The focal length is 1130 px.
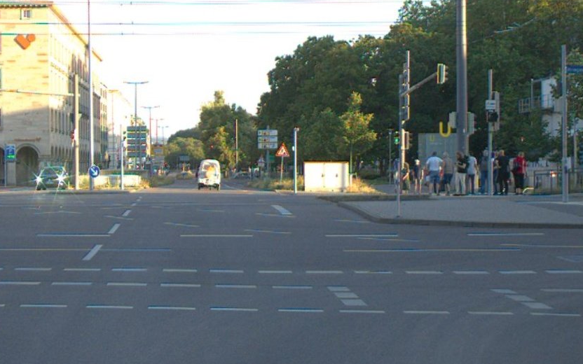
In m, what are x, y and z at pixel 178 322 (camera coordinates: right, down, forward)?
(-1.14, 1.34, 11.31)

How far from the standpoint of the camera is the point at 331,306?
1272cm

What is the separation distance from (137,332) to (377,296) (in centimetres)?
403

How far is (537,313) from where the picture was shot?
40.6 feet

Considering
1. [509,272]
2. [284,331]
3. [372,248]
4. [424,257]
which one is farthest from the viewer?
[372,248]

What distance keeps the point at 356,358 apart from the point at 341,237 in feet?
42.7

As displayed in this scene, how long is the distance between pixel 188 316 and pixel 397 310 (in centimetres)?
234

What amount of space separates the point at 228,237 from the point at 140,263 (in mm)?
5278

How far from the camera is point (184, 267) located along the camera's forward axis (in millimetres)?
16573

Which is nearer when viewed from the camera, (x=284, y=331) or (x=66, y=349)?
(x=66, y=349)

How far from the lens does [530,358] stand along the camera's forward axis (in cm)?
963

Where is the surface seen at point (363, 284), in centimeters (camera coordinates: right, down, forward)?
(93, 128, 1492)

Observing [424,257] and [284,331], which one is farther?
[424,257]

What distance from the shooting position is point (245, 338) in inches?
411

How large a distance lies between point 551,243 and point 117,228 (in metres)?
9.52

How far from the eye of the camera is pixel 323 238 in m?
22.3

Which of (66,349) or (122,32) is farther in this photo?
(122,32)

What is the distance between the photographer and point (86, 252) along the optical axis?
18.9 meters

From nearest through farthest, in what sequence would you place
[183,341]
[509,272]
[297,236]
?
[183,341] < [509,272] < [297,236]

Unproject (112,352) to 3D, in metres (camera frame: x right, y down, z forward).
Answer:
(-1.50, 1.37, 9.45)

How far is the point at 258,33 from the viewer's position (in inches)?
1545

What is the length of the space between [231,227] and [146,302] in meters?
12.6

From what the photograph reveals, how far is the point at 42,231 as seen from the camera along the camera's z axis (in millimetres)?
23896
